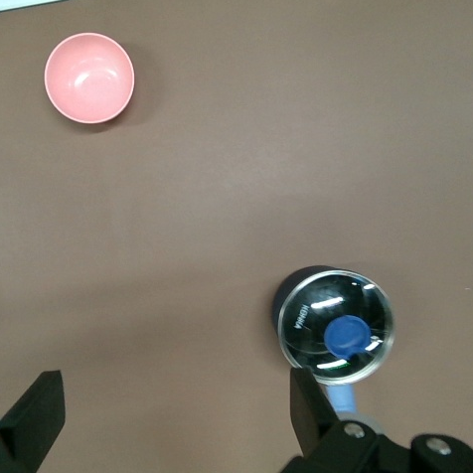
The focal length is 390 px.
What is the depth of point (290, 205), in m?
0.643
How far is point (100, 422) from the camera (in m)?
0.664
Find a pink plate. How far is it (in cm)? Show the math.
Location: (88, 75)
Edges: (89, 33), (89, 122)
Size in pixels = 122 - 33 = 89 px
Physical size ≈ 13.5 cm
Distance = focal length * physical size / size in pixels = 390 * 13.5 / 89 = 59.2 cm
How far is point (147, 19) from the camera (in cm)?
62.5
